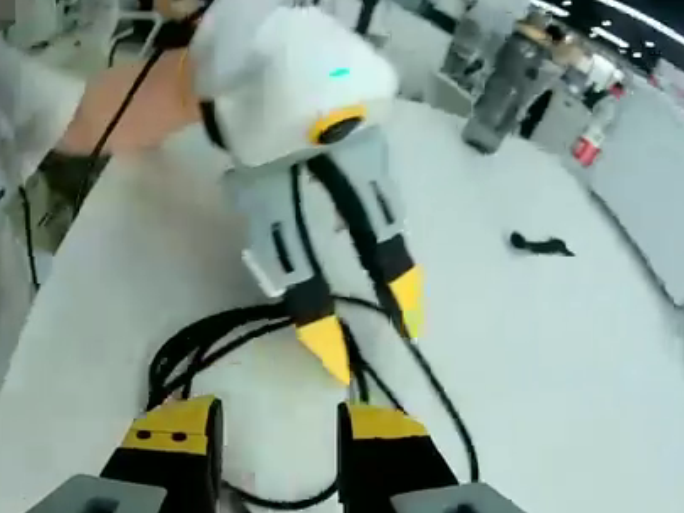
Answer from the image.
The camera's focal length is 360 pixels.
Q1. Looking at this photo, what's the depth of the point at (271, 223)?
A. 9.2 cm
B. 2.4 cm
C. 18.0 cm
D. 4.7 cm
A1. C. 18.0 cm

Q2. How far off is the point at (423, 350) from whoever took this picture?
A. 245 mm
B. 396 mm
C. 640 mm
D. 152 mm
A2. A. 245 mm

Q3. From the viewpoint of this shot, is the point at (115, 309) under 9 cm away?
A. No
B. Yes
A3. A. No

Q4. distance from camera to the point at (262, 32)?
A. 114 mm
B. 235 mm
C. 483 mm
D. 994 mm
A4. A. 114 mm

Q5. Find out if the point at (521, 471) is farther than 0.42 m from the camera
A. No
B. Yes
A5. A. No

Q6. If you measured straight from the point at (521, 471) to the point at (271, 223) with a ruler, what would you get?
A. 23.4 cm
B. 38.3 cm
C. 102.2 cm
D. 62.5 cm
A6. A. 23.4 cm

